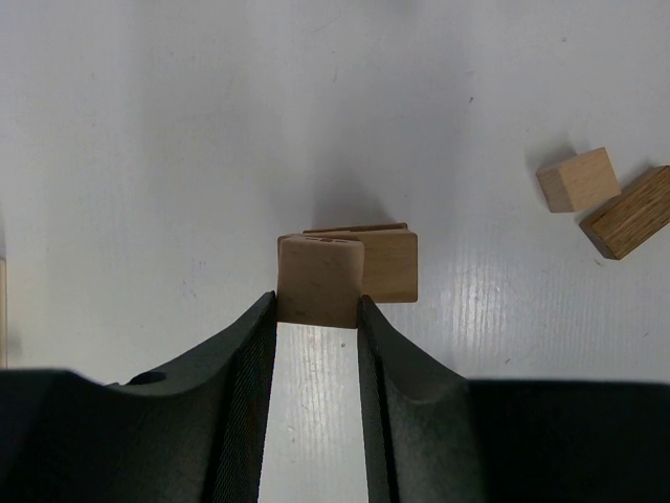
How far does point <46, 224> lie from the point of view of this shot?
about 0.29m
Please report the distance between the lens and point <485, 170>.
about 0.27m
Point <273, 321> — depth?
about 0.13m
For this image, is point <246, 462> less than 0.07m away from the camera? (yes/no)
no
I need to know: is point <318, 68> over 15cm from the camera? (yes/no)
yes
